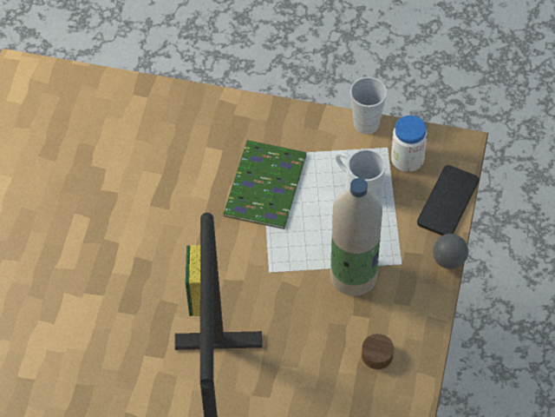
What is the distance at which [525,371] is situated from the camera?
3878 mm

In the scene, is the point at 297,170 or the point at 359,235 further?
the point at 297,170

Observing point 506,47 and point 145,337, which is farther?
point 506,47

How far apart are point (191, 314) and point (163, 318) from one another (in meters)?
0.365

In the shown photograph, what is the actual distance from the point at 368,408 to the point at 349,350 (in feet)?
0.395

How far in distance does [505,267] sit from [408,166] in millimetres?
1033

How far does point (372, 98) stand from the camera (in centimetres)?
313.6

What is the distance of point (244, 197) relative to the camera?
120.68 inches

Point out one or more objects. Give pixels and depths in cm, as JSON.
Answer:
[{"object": "jar", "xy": [408, 143], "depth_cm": 302.1}, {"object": "ball", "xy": [450, 251], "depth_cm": 293.5}]

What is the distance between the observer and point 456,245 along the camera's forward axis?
9.640 feet

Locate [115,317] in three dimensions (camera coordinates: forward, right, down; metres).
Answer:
(2.940, -0.300, 0.202)

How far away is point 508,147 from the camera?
13.879ft

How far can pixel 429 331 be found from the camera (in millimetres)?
2917

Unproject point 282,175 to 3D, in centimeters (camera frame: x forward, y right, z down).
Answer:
(309.1, 0.9, -6.3)

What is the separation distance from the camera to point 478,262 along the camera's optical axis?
404.2 cm

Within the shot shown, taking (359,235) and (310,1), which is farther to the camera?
(310,1)

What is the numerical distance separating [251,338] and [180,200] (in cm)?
33.8

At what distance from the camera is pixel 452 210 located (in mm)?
3046
